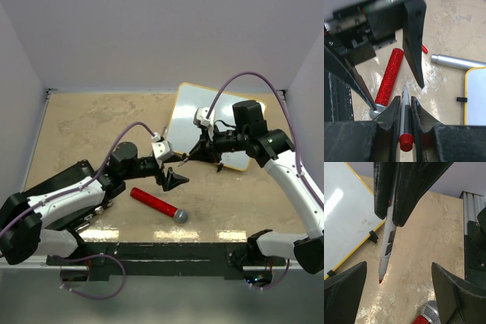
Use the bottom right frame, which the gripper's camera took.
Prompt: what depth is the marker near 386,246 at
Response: Estimated at 11.2 centimeters.

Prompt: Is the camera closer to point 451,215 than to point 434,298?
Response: No.

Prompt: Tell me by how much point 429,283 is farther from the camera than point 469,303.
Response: About 28.8 centimeters further away.

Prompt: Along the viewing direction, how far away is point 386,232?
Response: Somewhere near 10.7 centimeters.

